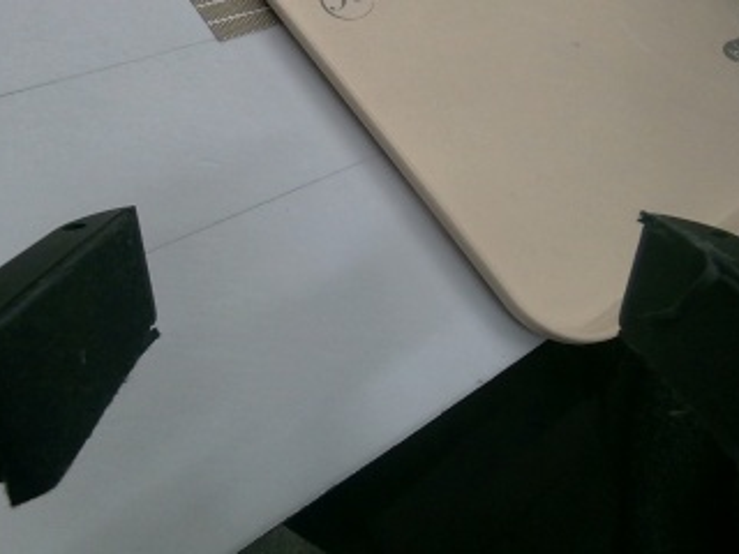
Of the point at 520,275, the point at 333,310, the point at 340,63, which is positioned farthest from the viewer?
the point at 340,63

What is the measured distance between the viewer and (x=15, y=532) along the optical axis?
0.138 metres

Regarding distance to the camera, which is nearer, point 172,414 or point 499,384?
point 172,414

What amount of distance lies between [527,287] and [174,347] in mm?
141

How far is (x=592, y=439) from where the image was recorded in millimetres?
209

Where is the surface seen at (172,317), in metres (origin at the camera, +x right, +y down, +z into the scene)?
(-0.070, 0.014, 0.175)

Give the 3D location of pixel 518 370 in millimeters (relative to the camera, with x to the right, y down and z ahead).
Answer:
(59, 37, 202)

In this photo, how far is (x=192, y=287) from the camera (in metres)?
0.181

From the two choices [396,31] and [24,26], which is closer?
[24,26]

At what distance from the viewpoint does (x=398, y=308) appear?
0.197m

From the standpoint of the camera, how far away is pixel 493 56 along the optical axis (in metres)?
0.270

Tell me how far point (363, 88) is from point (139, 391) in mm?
166

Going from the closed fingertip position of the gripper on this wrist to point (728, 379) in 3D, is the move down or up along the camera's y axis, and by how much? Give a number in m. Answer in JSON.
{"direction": "down", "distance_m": 0.019}

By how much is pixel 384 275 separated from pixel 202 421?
87 mm

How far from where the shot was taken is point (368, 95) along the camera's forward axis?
239 mm

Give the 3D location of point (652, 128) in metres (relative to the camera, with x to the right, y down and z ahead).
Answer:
(0.152, -0.080, 0.273)

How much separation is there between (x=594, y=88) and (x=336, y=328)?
204 millimetres

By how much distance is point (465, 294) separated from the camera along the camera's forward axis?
207 millimetres

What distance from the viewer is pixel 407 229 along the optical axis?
214 mm

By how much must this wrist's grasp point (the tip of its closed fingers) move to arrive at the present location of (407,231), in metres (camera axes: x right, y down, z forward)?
(0.015, -0.015, 0.106)

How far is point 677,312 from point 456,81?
0.207 meters

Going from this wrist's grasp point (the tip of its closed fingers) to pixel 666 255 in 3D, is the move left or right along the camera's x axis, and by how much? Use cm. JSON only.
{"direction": "right", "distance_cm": 4.5}

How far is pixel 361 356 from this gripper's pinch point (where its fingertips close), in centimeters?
8.4

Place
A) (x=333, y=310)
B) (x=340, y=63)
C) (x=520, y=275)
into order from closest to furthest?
(x=333, y=310) → (x=520, y=275) → (x=340, y=63)

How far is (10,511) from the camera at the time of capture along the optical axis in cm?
13.9

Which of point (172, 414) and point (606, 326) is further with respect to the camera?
point (606, 326)

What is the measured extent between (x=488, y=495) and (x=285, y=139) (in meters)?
0.166
